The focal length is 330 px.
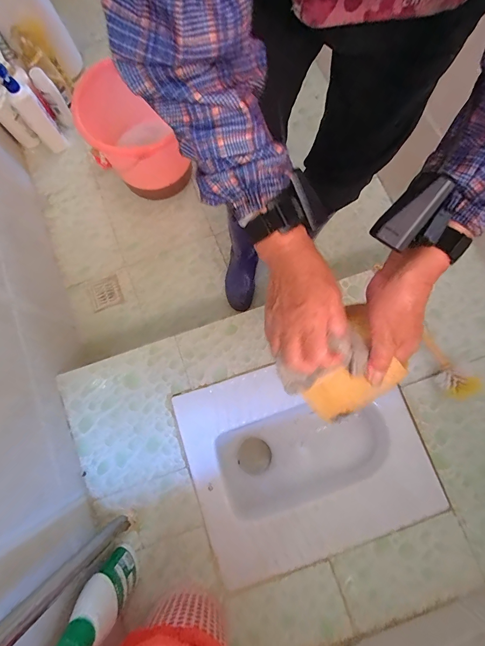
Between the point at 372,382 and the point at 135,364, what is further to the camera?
the point at 135,364

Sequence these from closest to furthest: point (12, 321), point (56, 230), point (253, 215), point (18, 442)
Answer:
1. point (253, 215)
2. point (18, 442)
3. point (12, 321)
4. point (56, 230)

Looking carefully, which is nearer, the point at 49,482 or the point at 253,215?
the point at 253,215

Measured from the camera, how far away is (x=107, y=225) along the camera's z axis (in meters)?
1.022

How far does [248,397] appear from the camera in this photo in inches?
30.49

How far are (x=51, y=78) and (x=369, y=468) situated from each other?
1.340 metres

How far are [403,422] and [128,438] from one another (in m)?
0.650

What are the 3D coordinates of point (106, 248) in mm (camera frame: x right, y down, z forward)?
(-419, -231, 1012)

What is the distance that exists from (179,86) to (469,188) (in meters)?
0.254

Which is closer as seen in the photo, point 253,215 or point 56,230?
point 253,215

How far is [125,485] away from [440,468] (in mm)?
714

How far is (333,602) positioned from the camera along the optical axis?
2.299 feet

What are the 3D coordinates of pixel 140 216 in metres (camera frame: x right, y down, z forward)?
(-0.325, -0.340, 1.041)

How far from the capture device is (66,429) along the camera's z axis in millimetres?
714

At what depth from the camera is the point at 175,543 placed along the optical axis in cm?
70.9

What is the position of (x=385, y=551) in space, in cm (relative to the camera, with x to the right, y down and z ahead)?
(31.3, 50.3, 72.0)

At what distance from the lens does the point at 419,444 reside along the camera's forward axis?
0.767m

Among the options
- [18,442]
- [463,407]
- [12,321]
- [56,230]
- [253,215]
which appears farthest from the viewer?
[56,230]

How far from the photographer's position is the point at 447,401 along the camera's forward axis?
770mm

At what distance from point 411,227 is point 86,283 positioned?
3.063 ft

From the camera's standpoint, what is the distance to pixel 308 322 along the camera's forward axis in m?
0.322

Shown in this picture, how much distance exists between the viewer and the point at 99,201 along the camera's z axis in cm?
102.4

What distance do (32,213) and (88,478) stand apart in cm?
71.5
